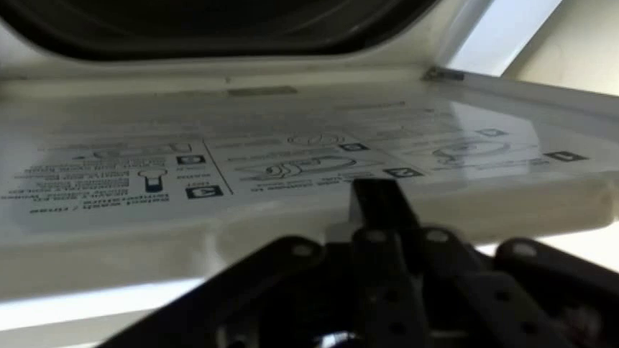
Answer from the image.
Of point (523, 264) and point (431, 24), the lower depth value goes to point (523, 264).
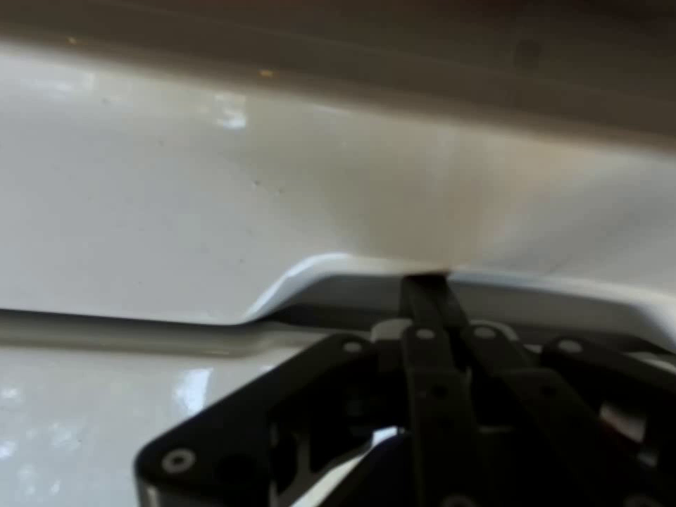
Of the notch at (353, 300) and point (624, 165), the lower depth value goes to point (624, 165).
